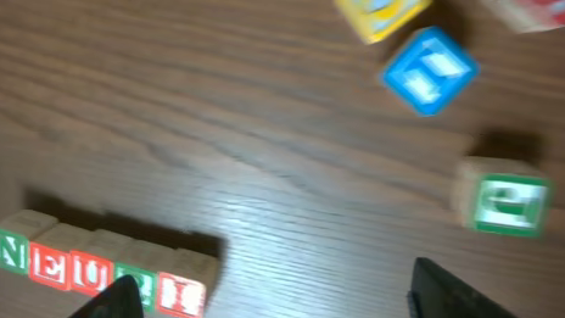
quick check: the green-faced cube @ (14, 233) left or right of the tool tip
left

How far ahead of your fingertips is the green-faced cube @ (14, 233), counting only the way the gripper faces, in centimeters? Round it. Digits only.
14

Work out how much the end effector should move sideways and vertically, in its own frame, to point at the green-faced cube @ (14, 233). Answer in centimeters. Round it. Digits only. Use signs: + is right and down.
-16, 8

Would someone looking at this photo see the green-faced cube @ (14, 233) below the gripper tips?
no

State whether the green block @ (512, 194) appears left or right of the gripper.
right

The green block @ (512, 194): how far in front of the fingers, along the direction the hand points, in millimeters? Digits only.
92

